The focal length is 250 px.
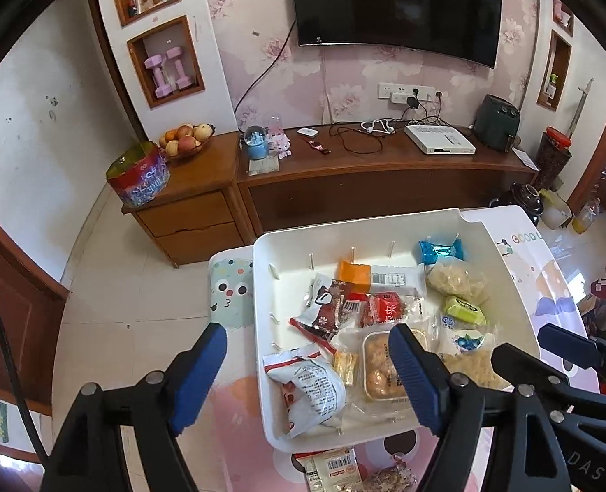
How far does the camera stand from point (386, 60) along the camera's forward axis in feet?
3.051

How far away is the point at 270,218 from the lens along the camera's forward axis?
1208 millimetres

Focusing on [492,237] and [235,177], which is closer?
[492,237]

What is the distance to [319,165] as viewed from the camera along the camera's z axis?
1.002 meters

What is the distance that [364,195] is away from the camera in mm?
1139

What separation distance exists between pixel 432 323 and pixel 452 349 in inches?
2.01

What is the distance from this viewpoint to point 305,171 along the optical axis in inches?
38.95

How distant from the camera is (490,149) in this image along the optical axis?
1.065 metres

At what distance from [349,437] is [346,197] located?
1.047 metres

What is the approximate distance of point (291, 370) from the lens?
22.1 cm

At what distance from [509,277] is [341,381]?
9.43 inches

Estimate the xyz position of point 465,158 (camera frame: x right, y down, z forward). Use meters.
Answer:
(0.794, -0.441, 1.003)

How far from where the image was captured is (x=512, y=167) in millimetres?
982

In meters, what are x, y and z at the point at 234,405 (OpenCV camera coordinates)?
(-0.086, 0.196, 0.260)

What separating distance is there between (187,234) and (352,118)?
3.270 ft

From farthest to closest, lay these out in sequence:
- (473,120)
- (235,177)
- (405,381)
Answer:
(473,120), (235,177), (405,381)

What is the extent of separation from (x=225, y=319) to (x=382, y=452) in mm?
272

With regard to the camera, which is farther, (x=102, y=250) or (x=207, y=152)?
(x=102, y=250)

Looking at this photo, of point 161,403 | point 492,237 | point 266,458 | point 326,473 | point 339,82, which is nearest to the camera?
point 161,403

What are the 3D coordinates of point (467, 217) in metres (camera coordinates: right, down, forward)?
(0.309, -0.059, 0.402)

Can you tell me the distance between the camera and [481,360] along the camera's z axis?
0.194 m

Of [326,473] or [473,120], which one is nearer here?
[326,473]

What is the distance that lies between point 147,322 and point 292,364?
1123mm
